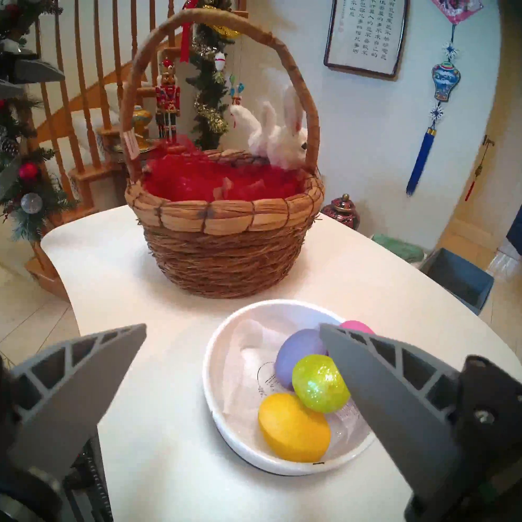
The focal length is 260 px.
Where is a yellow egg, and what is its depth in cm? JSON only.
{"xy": [297, 432], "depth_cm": 14.8}
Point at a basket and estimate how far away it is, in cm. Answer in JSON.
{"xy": [217, 249], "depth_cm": 25.3}
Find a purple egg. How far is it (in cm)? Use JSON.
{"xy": [304, 343], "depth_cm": 19.8}
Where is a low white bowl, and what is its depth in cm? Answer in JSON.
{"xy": [288, 316], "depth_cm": 23.9}
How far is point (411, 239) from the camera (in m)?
1.301
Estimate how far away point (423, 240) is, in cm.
126.0
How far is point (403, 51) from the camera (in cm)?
94.6
